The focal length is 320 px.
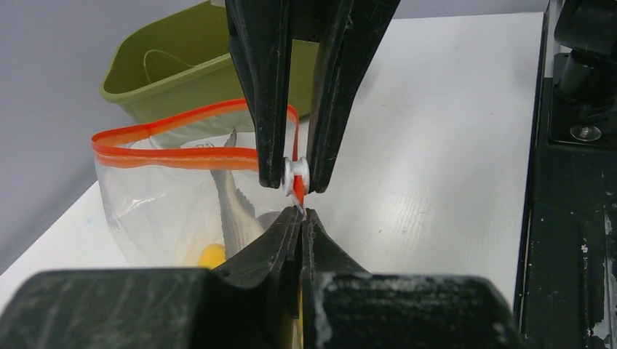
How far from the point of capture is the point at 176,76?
0.424m

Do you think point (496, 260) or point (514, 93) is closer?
point (496, 260)

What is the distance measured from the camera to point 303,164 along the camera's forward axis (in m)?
0.125

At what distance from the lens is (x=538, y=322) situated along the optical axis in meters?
0.283

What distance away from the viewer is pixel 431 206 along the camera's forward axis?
1.264 ft

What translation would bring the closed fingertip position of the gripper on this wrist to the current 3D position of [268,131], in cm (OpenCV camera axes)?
(-1.1, -3.3, -3.6)

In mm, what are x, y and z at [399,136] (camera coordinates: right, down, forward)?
(130, -63, 473)

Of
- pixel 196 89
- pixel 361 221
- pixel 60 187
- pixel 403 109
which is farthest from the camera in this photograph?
pixel 60 187

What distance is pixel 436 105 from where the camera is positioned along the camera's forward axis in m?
0.493

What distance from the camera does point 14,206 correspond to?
0.554 metres

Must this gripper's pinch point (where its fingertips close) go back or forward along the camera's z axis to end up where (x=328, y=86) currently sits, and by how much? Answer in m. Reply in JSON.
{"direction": "back", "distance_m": 0.040}

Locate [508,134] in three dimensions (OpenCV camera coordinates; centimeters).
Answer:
(26.4, -5.9, 42.3)

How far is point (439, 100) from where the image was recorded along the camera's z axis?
500 mm

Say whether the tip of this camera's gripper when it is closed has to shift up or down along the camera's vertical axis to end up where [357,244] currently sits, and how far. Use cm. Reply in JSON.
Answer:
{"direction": "down", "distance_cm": 6.3}

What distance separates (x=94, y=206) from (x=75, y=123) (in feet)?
0.599

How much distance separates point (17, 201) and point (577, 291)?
2.690ft

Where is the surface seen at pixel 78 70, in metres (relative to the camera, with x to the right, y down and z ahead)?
(-0.448, -0.206, 0.598)

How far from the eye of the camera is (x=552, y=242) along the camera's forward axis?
0.322m

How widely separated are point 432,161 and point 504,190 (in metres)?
0.094

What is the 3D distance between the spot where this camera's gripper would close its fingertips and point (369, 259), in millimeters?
238

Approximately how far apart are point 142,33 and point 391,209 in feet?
1.899

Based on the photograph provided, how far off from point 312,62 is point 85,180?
520 millimetres

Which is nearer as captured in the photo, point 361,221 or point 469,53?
point 361,221

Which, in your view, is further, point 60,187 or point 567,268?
point 60,187

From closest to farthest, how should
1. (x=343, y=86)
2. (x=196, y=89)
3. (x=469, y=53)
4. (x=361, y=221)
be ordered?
1. (x=343, y=86)
2. (x=361, y=221)
3. (x=196, y=89)
4. (x=469, y=53)

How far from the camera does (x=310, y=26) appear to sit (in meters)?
0.146

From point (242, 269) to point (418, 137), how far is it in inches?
16.88
